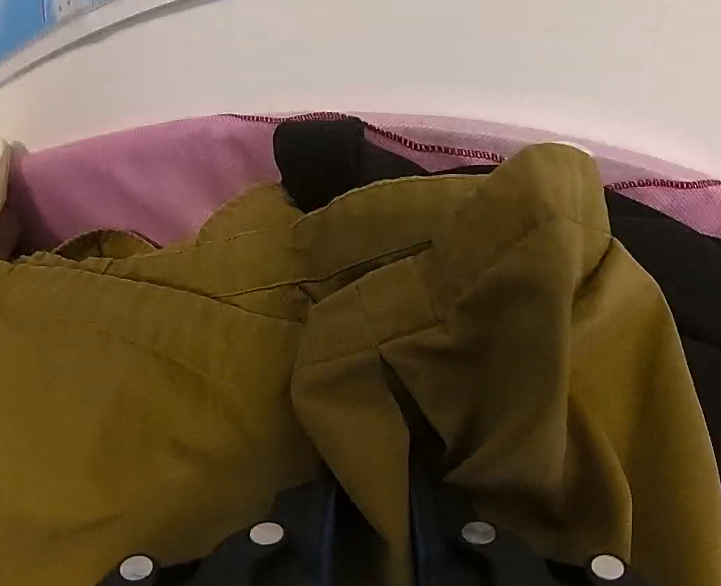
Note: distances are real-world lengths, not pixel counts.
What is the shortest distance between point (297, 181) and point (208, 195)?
3.24 inches

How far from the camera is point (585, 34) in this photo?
4.92 inches

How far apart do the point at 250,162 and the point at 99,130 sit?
122 mm

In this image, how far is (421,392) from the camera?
0.100m

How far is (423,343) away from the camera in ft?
0.332

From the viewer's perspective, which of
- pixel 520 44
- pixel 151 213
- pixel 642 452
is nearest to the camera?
pixel 642 452

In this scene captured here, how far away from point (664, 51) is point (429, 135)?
0.109 metres

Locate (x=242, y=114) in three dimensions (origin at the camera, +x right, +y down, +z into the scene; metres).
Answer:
(-0.059, -0.092, 0.198)

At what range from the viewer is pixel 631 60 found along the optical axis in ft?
0.409

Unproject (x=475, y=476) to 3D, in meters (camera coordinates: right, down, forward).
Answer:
(0.026, 0.041, 0.089)

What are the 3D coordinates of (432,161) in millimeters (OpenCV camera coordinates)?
(30, -55, 171)

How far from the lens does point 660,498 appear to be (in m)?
0.079

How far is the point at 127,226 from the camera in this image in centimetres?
24.3

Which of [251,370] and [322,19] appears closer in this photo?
[251,370]

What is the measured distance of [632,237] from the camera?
12.9cm

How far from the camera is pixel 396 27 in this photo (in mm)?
149

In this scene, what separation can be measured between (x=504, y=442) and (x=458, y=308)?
33mm

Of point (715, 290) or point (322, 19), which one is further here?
point (322, 19)

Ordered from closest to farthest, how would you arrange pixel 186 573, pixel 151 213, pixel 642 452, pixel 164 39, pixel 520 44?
1. pixel 186 573
2. pixel 642 452
3. pixel 520 44
4. pixel 164 39
5. pixel 151 213

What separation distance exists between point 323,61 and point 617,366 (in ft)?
0.535

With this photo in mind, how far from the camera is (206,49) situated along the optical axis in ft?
0.562

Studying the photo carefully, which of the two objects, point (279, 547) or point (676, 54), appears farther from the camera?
point (676, 54)
